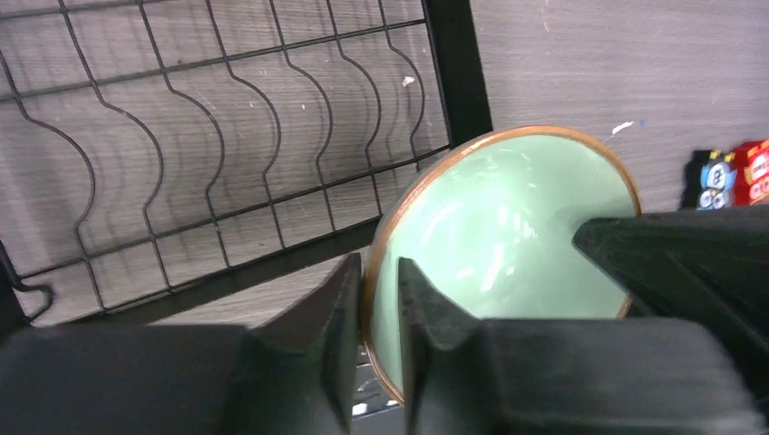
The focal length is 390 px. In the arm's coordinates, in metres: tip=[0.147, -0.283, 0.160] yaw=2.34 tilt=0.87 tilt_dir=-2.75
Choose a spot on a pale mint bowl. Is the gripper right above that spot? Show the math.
Pale mint bowl: at (484, 219)
Where the gripper would land: (301, 229)
Offset right in the picture ≈ 0.051 m
Offset up in the picture ≈ 0.016 m
Picture right, in the arm's axes = (cos(yaw), sin(yaw)) = (cos(2.34), sin(2.34)) = (-0.696, 0.718)
Picture up, in the arm's axes = (-sin(yaw), cos(yaw)) = (-0.718, -0.696)
Move = offset right * picture right + offset up * picture up = 0.051 * (-0.696, 0.718) + 0.016 * (-0.718, -0.696) = (-0.047, 0.025) m
Goal = tip + move = (0.147, -0.283) + (-0.047, 0.025) = (0.100, -0.258) m
Length of the move = sqrt((-0.047)^2 + 0.025^2) = 0.053 m
Lined up (within 0.02 m)? 0.053 >= 0.02, so no
